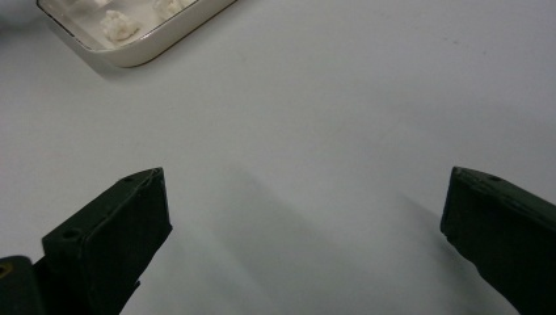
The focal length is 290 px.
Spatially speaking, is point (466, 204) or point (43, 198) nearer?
point (466, 204)

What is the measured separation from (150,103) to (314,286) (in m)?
0.132

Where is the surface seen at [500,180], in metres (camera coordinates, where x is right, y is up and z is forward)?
(0.058, -0.006, 0.073)

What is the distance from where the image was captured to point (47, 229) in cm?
12.9

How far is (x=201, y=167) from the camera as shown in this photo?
0.437ft

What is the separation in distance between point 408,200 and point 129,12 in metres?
0.240

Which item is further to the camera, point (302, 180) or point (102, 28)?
point (102, 28)

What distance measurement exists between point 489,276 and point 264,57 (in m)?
0.146

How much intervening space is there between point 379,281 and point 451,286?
2.2 cm

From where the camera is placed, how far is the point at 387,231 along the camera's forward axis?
0.104 meters

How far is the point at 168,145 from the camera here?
0.474 feet

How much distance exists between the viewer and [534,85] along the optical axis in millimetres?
127

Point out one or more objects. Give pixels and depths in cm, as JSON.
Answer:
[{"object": "square white tray", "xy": [163, 40], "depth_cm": 18.0}]

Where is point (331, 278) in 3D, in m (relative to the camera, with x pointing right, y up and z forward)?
(0.019, -0.042, 0.099)

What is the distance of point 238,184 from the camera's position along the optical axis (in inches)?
4.92

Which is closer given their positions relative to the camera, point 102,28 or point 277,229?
point 277,229

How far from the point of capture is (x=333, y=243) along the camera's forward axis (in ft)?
0.343

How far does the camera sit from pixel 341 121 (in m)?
0.134
